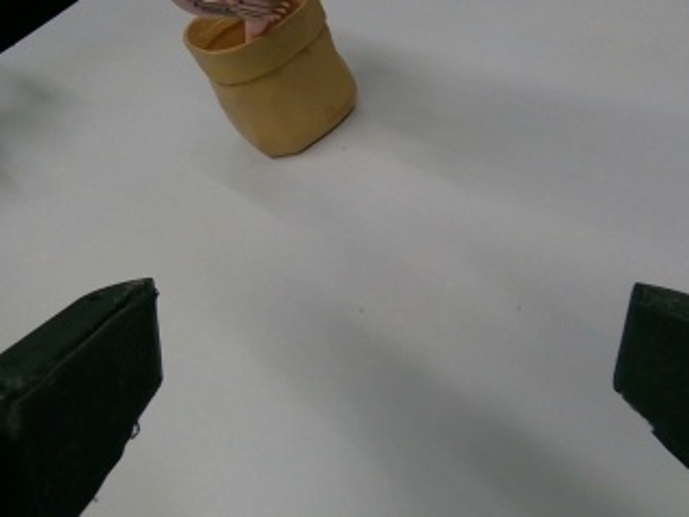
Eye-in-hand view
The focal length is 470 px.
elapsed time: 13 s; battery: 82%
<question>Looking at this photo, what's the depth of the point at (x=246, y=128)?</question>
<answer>~11.0 in</answer>
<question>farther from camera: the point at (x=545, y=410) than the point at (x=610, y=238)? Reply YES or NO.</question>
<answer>NO</answer>
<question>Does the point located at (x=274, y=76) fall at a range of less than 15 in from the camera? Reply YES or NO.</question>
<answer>YES</answer>
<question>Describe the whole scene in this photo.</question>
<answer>A tan, pot-like container with a folded-looking rim stands on a plain white surface, with something pinkish and dark-lined partly visible in its opening. Two dark gripper fingers reach in from the left and right edges. Soft shadows fall across the surface.</answer>
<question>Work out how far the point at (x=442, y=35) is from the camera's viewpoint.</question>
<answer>~12.9 in</answer>
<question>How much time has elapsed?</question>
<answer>The elapsed time is 13 seconds.</answer>
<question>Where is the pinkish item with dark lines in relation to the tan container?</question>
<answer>In the container's opening</answer>
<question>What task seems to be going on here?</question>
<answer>The open gripper may be getting ready to pick something up, though it isn't holding anything in view.</answer>
